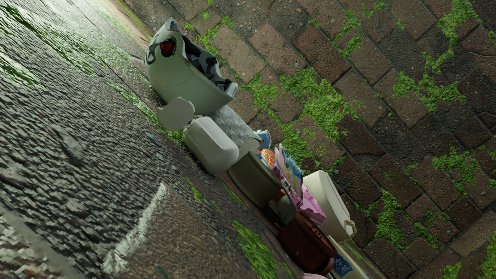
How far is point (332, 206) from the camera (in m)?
1.001
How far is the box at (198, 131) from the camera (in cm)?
68.1
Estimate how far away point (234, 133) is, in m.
0.939
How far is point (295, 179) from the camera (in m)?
0.862
